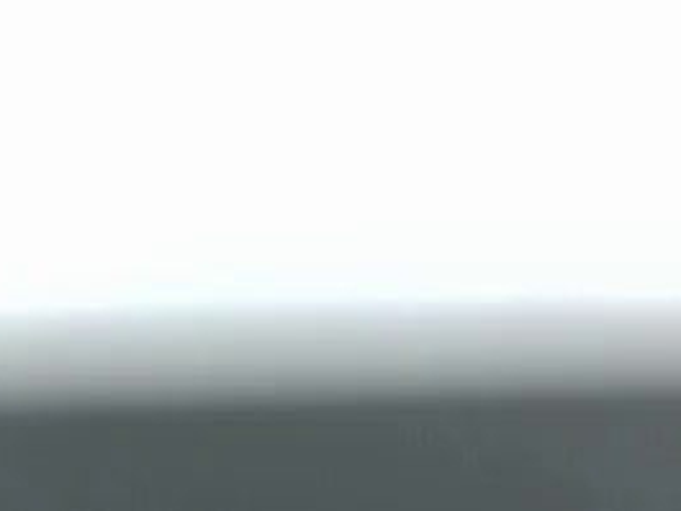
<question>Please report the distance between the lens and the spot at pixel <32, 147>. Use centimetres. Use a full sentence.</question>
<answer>From the viewpoint of this photo, the spot at pixel <32, 147> is 60.3 centimetres away.</answer>
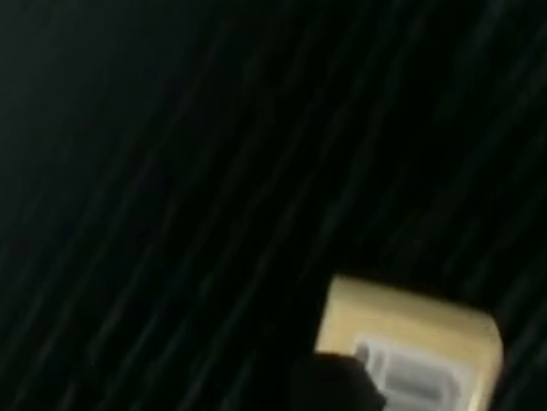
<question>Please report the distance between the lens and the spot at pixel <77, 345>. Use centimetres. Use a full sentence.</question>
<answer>From the viewpoint of this photo, the spot at pixel <77, 345> is 18.1 centimetres away.</answer>
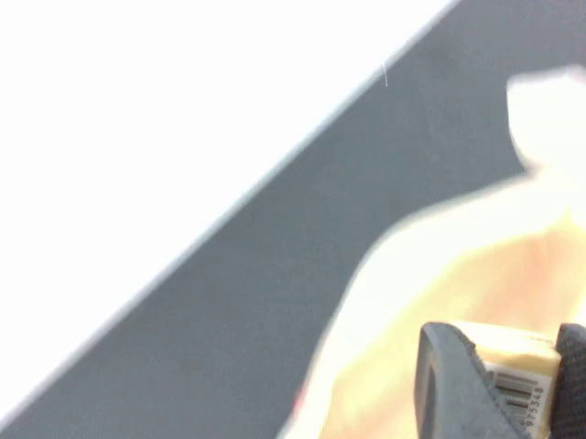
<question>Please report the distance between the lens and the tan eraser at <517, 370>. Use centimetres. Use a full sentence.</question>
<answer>From the viewpoint of this photo, the tan eraser at <517, 370> is 11.1 centimetres away.</answer>
